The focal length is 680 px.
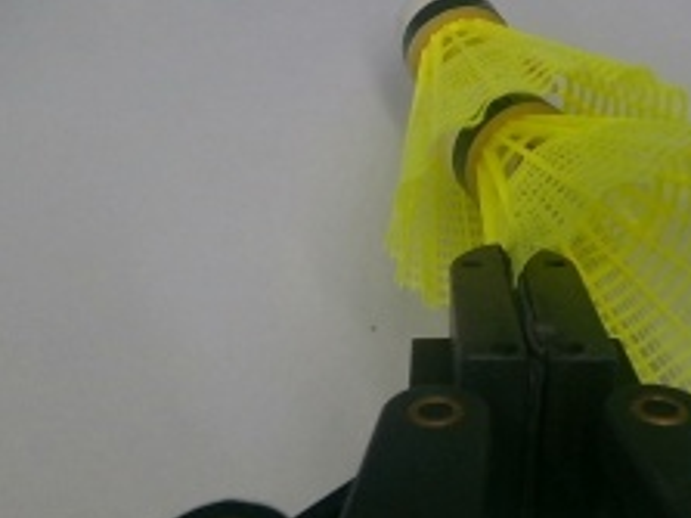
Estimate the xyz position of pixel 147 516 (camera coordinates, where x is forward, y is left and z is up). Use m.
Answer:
(0.148, 0.040, -0.054)

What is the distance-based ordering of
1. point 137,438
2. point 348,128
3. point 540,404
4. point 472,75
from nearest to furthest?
point 540,404 < point 472,75 < point 137,438 < point 348,128

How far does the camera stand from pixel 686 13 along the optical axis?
0.586ft

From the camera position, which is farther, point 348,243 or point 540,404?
point 348,243

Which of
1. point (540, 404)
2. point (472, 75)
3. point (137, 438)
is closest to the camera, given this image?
point (540, 404)

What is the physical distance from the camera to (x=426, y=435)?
6.8 cm

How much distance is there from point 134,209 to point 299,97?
0.167 ft

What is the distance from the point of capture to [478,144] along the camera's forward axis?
0.118 m

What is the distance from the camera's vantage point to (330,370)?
154 mm

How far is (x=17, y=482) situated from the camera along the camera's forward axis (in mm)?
155

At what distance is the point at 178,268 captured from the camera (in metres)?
0.170

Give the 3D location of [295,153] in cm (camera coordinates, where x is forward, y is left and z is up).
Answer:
(17.8, 1.2, 2.7)

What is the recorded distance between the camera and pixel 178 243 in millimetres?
173

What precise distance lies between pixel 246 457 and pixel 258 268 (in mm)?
44

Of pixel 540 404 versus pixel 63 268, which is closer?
pixel 540 404

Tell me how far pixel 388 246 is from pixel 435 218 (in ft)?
0.081

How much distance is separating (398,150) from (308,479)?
8.3cm

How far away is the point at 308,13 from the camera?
0.645 ft

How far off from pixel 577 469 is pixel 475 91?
7.7 centimetres

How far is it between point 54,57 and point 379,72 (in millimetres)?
92

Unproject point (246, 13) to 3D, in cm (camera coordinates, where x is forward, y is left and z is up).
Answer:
(19.9, 2.8, 7.0)

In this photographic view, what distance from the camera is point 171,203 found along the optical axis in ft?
0.583

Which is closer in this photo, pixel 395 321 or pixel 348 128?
pixel 395 321
